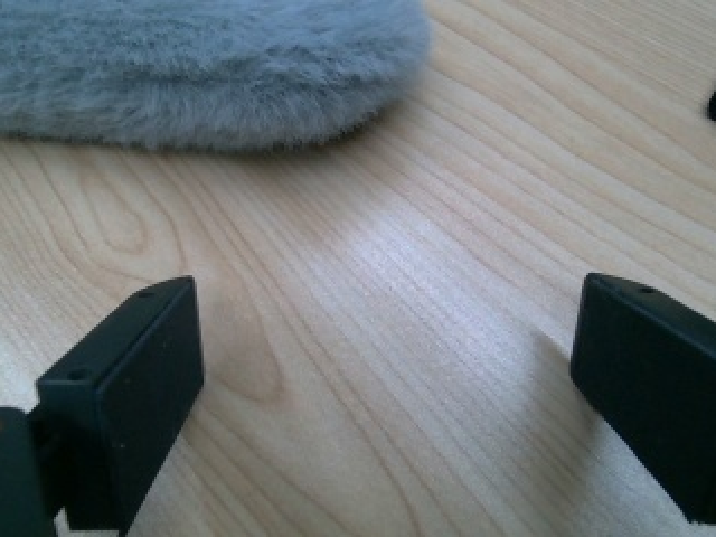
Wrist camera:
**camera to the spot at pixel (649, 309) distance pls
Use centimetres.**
Roughly 7.2 cm

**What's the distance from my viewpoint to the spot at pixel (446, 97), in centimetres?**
Roughly 14.3 cm

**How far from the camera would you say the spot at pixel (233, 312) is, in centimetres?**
Roughly 10.8 cm

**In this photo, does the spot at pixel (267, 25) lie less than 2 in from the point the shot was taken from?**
No

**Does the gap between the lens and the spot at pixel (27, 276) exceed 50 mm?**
Yes

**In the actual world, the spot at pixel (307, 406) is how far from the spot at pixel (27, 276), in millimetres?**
Roughly 73 mm

